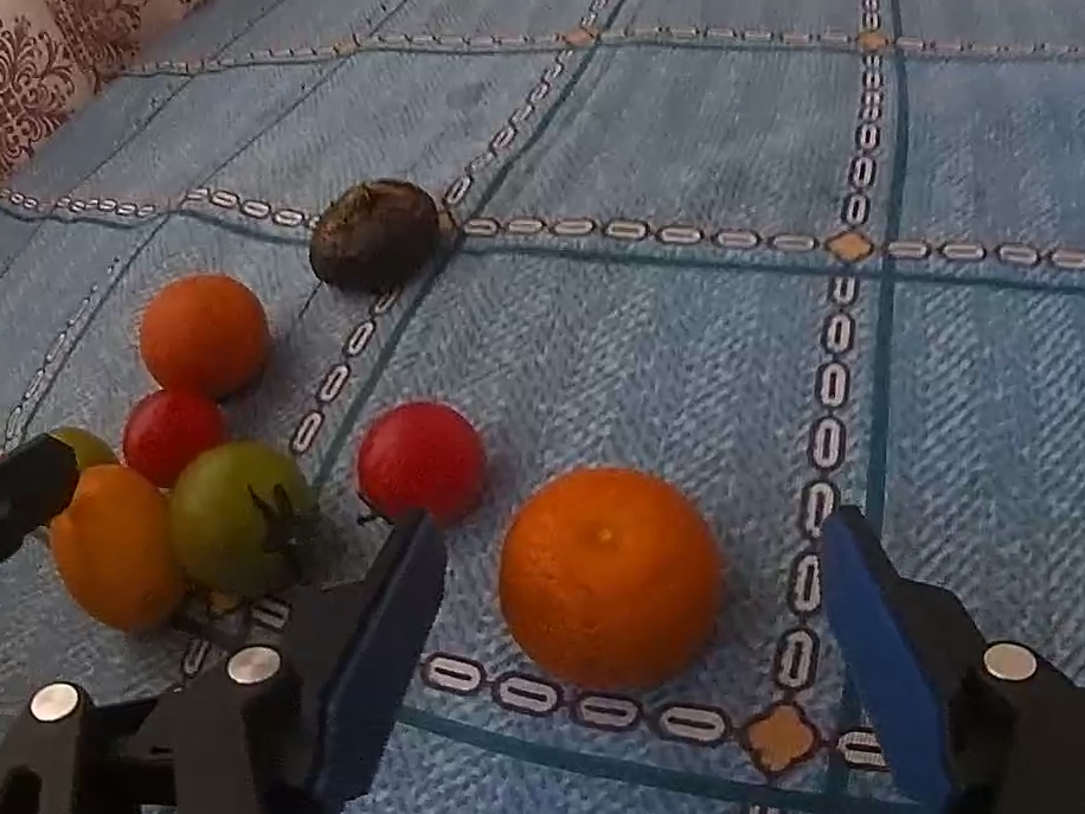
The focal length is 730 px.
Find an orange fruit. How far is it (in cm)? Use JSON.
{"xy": [610, 563], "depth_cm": 11.1}
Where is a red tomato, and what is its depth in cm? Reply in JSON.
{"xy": [175, 423], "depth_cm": 15.8}
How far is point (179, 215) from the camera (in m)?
0.248
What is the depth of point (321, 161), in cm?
26.1
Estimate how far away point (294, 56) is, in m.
0.341
